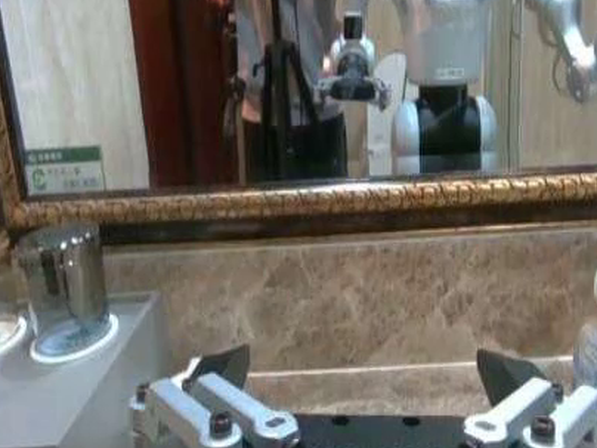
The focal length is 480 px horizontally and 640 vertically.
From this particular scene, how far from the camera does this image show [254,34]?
146.3cm

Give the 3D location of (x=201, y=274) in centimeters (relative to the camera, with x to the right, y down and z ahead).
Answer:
(-10.6, 4.1, 54.6)

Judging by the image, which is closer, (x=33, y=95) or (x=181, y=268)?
(x=181, y=268)

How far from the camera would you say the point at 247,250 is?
0.54m

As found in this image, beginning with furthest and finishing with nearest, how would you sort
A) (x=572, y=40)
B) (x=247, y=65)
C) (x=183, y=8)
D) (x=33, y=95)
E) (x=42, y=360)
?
(x=183, y=8) > (x=247, y=65) > (x=33, y=95) > (x=572, y=40) > (x=42, y=360)

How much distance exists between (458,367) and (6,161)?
551 mm

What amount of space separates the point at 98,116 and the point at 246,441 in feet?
3.18

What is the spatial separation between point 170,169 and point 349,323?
146.4 centimetres

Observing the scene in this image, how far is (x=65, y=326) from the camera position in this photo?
474 mm

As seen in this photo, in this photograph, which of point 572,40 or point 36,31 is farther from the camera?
point 36,31

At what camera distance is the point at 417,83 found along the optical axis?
80.4cm

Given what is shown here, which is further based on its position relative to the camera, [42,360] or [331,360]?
[331,360]

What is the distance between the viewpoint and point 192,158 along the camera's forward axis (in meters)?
1.87

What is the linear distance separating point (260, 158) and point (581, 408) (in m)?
1.46

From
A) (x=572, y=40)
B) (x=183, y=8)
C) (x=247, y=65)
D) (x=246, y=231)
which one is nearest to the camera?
(x=246, y=231)

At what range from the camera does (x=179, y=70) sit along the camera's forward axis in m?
1.80

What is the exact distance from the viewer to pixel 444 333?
0.54m

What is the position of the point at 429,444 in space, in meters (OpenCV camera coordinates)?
(0.033, 0.042, 0.120)

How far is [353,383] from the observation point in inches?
21.12

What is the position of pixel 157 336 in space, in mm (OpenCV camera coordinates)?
(-151, 90, 537)

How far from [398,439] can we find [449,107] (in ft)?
2.45

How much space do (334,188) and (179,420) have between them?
39.6 centimetres

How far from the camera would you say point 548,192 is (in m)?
0.48
